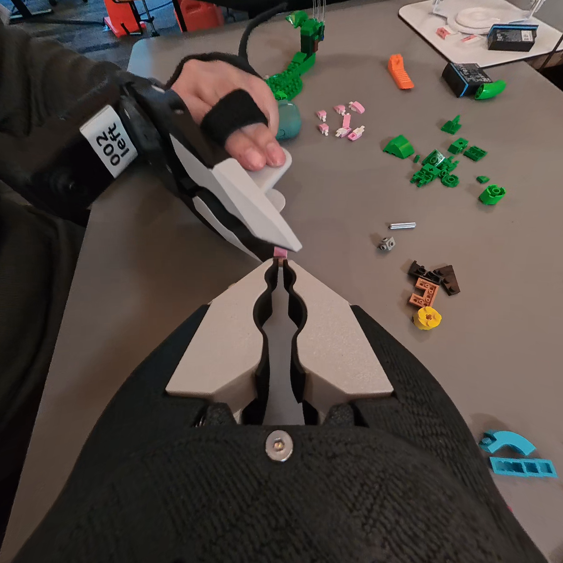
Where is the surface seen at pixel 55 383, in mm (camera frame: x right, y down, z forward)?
(-178, 80, 186)

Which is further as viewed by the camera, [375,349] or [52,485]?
[52,485]

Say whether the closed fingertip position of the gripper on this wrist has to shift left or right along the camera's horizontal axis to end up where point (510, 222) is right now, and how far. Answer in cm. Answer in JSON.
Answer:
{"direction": "right", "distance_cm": 21.1}

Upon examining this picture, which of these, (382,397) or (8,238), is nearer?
(382,397)

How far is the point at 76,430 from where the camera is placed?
0.170 metres

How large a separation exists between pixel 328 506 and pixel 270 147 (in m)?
0.166

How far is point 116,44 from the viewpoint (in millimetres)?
2157

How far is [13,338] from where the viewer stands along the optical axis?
0.673ft

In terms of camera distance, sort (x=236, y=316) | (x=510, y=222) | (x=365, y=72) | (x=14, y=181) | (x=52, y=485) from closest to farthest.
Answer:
(x=236, y=316) → (x=14, y=181) → (x=52, y=485) → (x=510, y=222) → (x=365, y=72)

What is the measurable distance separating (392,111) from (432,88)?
75 millimetres

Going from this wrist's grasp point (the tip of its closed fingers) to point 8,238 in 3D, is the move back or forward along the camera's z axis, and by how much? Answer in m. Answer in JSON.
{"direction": "forward", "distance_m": 0.071}

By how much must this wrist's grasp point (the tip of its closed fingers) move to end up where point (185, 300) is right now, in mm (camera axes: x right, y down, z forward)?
(-85, 31, 56)

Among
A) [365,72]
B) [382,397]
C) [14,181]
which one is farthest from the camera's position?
[365,72]

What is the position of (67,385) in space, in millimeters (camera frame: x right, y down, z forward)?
(-167, 81, 185)

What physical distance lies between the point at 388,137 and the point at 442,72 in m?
0.161

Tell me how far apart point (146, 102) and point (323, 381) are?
0.177 meters

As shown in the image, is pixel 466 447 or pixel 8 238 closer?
pixel 466 447

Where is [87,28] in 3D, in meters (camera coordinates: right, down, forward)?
(-1.952, -2.542, 2.377)

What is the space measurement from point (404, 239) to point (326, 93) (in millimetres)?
254

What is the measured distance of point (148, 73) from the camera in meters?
0.395

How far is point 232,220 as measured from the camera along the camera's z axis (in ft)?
0.577

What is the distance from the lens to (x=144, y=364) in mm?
72

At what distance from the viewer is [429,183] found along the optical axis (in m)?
0.245

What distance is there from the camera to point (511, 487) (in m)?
0.139

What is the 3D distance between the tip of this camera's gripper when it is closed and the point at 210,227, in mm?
86

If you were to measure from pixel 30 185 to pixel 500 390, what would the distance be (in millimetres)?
323

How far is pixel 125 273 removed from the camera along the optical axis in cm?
22.6
